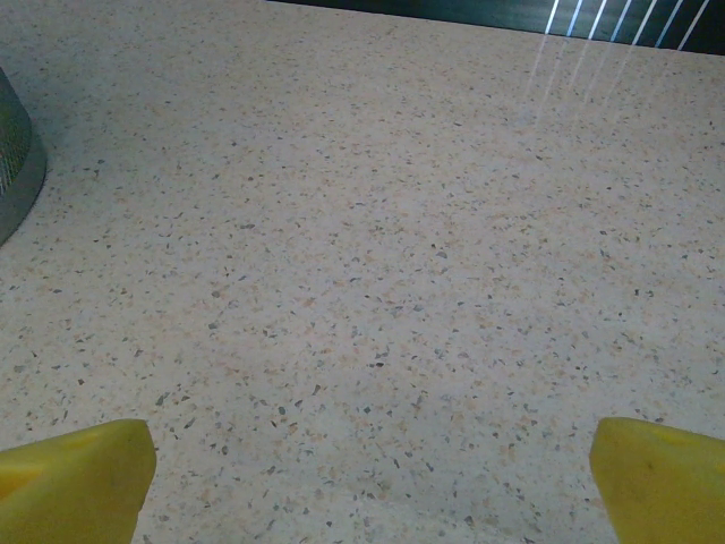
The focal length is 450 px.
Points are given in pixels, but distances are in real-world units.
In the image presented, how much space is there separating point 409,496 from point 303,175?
17.9 centimetres

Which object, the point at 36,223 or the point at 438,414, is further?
the point at 36,223

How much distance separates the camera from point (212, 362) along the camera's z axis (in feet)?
0.60

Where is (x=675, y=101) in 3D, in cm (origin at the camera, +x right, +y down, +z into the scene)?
(22.8, -12.8, 32.1)

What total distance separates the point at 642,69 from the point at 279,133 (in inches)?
11.59

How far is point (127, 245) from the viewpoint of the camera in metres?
0.22

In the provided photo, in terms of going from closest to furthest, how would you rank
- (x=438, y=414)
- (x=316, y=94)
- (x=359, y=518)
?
(x=359, y=518)
(x=438, y=414)
(x=316, y=94)

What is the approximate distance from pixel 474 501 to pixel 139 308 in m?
0.16

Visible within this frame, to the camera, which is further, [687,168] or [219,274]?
[687,168]

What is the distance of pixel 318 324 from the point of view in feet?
0.64

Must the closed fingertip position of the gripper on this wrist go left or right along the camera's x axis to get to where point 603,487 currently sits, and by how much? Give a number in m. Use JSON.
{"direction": "right", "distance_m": 0.048}

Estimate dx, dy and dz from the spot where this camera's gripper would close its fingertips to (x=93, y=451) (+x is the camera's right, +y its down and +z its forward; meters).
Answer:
(-0.047, -0.005, -0.019)

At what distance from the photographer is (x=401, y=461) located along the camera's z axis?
6.32 inches

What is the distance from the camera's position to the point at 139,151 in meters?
0.27

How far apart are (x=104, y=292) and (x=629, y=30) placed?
0.44m

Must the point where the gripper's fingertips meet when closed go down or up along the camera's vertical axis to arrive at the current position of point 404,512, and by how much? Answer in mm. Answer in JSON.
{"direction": "down", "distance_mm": 46}

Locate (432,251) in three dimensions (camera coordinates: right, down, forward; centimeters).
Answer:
(3.4, -1.3, 22.4)

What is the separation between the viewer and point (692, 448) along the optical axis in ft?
0.24

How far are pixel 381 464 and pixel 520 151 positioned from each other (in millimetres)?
210

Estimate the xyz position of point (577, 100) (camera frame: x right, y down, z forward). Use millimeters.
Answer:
(154, -128, 319)

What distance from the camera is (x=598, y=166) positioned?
27.1 centimetres

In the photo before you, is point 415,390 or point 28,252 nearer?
point 415,390

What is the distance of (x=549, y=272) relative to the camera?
0.715 feet

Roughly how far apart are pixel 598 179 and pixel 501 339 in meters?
0.14

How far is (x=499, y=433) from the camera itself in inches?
6.60

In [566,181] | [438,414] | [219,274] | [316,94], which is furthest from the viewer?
[316,94]

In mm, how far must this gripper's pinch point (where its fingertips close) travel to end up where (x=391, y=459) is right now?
76
